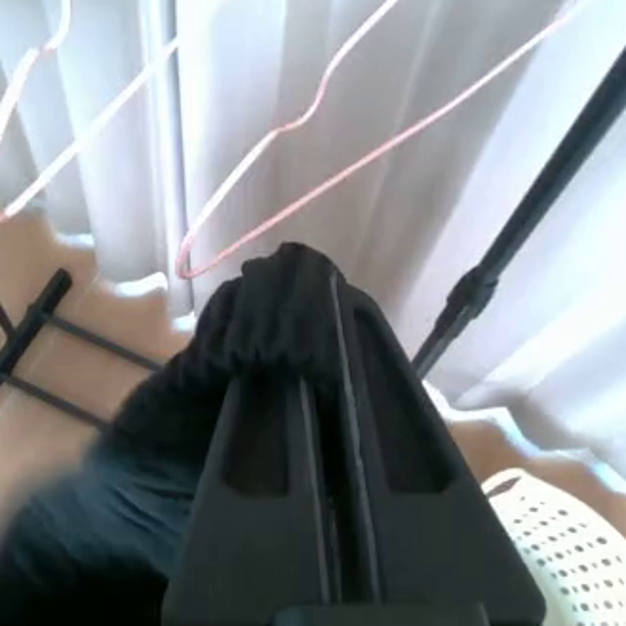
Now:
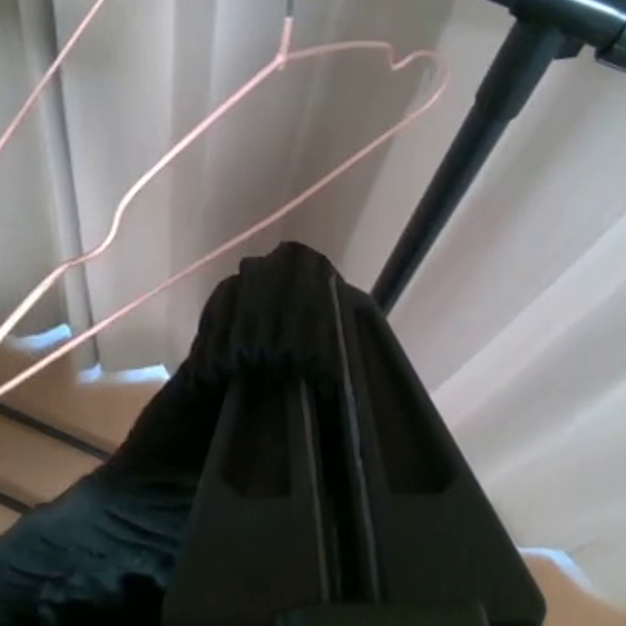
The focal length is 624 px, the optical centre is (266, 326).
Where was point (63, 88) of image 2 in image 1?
[186, 10]
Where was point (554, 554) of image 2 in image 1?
out of view
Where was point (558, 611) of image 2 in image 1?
out of view
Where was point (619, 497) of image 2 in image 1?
out of view
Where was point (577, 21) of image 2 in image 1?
out of view
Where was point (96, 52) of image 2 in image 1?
out of view
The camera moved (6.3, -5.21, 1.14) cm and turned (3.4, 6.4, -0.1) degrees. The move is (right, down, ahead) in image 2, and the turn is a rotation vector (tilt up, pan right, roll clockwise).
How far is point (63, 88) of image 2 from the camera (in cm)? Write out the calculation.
Match in image 1: (186, 10)
Lens distortion: small
Without the rotation = (186, 10) rotated by (-3.4, -6.4, 0.1) degrees = (118, 49)
Disparity in x = 118 - 63 = 55 px
Pixels from centre = 118 - 266 = -148 px
Depth = (focal length * move right - pixels from centre * move ahead) / disparity = (624 * 6.3 - (-148) * 1.14) / 55 = (3931.2 - (-168.72)) / 55 = 4099.92 / 55 = 74.5 cm
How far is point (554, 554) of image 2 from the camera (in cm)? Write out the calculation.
Match in image 1: out of view, so can't triangulate
Estimated depth ≈ 133.2 cm
